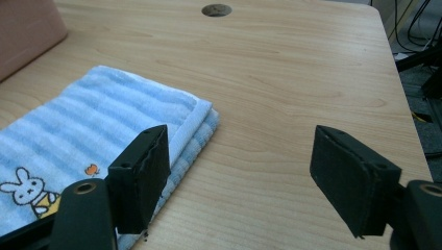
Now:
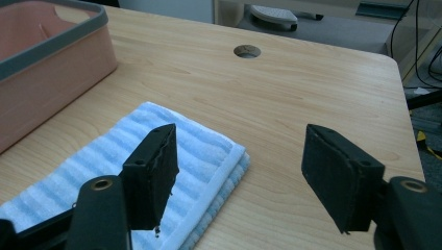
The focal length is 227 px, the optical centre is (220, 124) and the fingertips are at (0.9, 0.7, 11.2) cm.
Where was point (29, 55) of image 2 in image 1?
out of view
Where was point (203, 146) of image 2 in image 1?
[163, 106]
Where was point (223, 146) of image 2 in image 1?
[185, 102]
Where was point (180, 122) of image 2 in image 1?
[137, 83]
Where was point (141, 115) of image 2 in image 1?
[90, 79]
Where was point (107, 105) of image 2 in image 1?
[54, 75]
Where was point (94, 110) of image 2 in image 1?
[38, 82]
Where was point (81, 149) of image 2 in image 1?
[14, 122]
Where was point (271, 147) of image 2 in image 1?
[244, 104]
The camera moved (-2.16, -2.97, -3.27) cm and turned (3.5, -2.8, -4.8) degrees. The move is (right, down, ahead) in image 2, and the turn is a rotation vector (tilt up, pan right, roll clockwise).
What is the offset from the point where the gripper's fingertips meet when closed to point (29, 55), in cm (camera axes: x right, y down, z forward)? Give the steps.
Match in image 1: out of view, so can't triangulate
Depth ~ 23.9 cm
Right of the camera ~ -20.3 cm
Down from the camera ~ -7.3 cm
From the fingertips = (right, down, depth) - fingertips = (-20.3, -7.3, 23.9) - (0.9, 0.7, 11.2) = (-21.2, -8.0, 12.7) cm
Between the fingers? no
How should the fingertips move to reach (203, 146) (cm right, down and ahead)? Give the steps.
Match in image 1: (163, 106)
Lens distortion: small
Without the rotation = (163, 106) rotated by (-3.5, 2.8, 4.8) degrees = (176, 116)
Disparity in y = 116 - 146 = -30 px
Pixels from centre = 116 - 124 = -8 px
Depth = (focal length * move down - pixels from centre * move ahead) / disparity = (227 * (-2.97) - (-8) * (-3.27)) / (-30) = (-674.19 - 26.16) / (-30) = -700.35 / (-30) = 23.3 cm
Right of the camera = (x - centre x) * depth / focal length = (203 - 220) * 23.3 / 227 = -1.7 cm
Down from the camera = (y - centre y) * depth / focal length = (146 - 124) * 23.3 / 227 = 2.3 cm
From the fingertips = (right, down, depth) - fingertips = (-1.7, 2.3, 23.3) - (0.9, 0.7, 11.2) = (-2.6, 1.6, 12.1) cm
Between the fingers? no
